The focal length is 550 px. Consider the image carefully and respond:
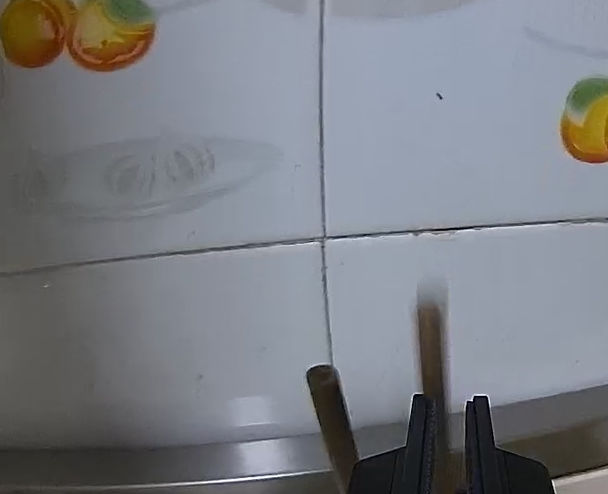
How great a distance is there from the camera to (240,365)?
251 mm

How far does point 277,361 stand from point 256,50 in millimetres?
137

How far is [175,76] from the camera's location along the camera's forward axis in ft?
0.622

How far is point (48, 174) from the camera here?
0.202 metres

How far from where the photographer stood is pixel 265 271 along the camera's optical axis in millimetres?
229

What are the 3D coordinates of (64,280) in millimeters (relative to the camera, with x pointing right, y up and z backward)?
(-107, -13, -224)

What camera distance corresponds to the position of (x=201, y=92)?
0.634 feet

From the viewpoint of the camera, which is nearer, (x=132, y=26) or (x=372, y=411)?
(x=132, y=26)

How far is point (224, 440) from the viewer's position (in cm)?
27.2

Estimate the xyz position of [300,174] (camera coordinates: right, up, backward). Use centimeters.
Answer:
(-0.2, 2.8, -21.0)

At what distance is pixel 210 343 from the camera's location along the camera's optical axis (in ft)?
0.800

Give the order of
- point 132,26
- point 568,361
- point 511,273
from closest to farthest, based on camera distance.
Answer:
point 132,26
point 511,273
point 568,361

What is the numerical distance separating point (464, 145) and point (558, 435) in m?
0.167

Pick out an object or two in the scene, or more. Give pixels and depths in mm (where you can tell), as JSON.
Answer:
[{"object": "tiled wall", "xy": [358, 76], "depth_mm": 193}, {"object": "upright chopstick", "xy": [430, 350]}]

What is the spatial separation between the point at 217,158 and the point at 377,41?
0.239 ft

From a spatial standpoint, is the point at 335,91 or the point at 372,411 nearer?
the point at 335,91

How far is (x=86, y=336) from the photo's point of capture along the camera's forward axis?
0.238 metres

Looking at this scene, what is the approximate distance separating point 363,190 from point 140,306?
0.358ft
